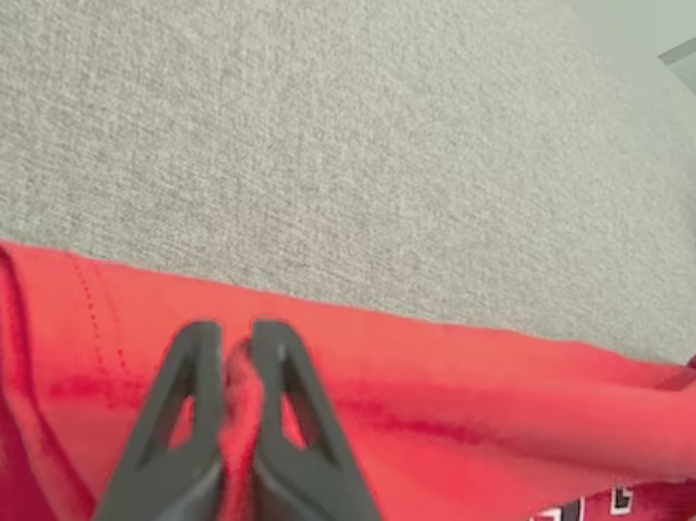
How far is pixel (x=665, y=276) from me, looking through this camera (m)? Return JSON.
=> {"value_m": 0.406}
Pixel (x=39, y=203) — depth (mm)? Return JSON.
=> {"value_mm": 162}
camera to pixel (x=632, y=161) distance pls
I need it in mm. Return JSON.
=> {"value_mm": 425}
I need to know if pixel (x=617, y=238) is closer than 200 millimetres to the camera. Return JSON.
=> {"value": false}
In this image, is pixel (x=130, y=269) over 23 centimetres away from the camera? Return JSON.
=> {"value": false}
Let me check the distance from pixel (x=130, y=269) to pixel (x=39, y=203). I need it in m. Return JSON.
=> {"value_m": 0.025}
